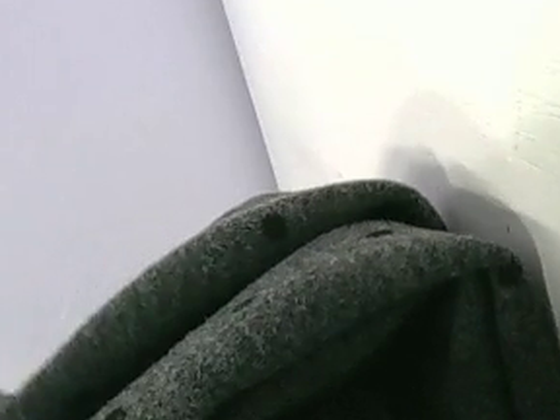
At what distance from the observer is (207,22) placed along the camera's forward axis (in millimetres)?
648

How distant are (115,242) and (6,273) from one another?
0.093 m

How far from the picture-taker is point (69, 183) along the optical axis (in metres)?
0.673

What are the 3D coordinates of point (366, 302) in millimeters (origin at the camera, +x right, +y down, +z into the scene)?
(11, 12, 100)

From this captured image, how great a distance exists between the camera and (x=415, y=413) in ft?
0.354

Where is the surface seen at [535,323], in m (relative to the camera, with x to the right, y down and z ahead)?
(0.036, 0.016, 0.105)

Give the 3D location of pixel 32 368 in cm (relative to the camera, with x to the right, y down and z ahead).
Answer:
(-22.0, 14.3, 71.2)

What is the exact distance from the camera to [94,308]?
2.314 ft

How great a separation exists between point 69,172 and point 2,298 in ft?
0.415

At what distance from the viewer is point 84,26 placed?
0.641 metres

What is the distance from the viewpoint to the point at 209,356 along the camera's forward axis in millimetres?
98

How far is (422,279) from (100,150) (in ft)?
1.942

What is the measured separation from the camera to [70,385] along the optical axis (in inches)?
4.55

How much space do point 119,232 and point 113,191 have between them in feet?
0.118

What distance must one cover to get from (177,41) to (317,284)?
574 mm

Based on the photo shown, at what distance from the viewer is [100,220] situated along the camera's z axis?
684mm

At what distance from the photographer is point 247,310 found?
0.103 meters
